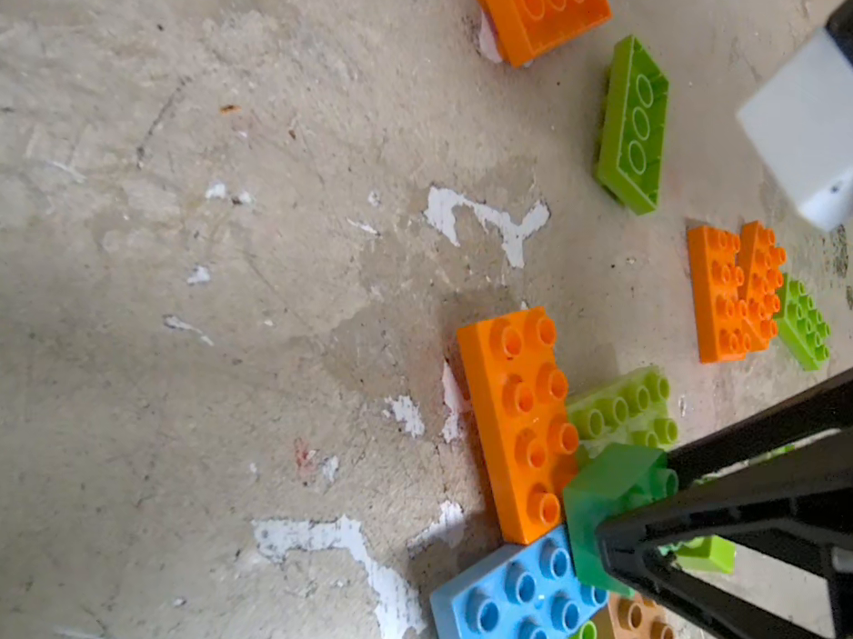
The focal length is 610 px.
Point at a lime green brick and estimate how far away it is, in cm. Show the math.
Position in the image: (635, 117)
Edges: (624, 204), (641, 45)
Apparent size = √((641 − 624)² + (204 − 45)²) = 160 px
True size ≈ 7.0 cm
Distance = focal length × true size ÷ apparent size = 610 × 7.0 ÷ 160 = 26.7 cm
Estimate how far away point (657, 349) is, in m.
0.28
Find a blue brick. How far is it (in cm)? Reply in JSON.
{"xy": [514, 606], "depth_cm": 17.6}
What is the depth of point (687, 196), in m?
0.31
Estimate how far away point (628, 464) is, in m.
0.19
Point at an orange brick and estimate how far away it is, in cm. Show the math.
Position in the image: (526, 428)
Edges: (503, 317), (548, 531)
Apparent size = √((548 − 503)² + (531 − 317)²) = 219 px
True size ≈ 6.1 cm
Distance = focal length × true size ÷ apparent size = 610 × 6.1 ÷ 219 = 17.0 cm
